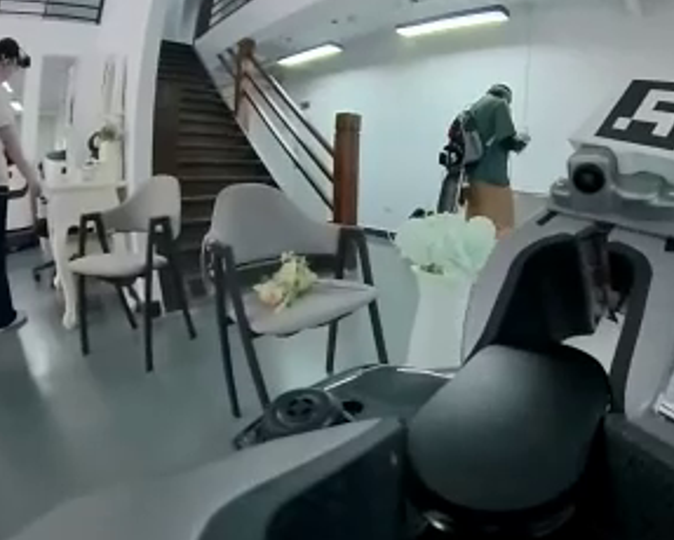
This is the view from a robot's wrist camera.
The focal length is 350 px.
### How far apart, point to point, are the spot at 592,43 and the spot at 578,259 (feet)? Round it. Number only.
11

### What is the distance between the spot at 322,273 and the spot at 590,83, measured point to point (feet)? Round it. Number only.
9

### how far away is the spot at 341,120 from the spot at 567,83
Give it in feet. Round it. Number only.
6

### If I'm looking through this camera, how far away is the spot at 341,120 (feet)? Round it. Number only.
9

### How much distance separates the camera from the spot at 590,83 (feet)? Round it. Number only.
7

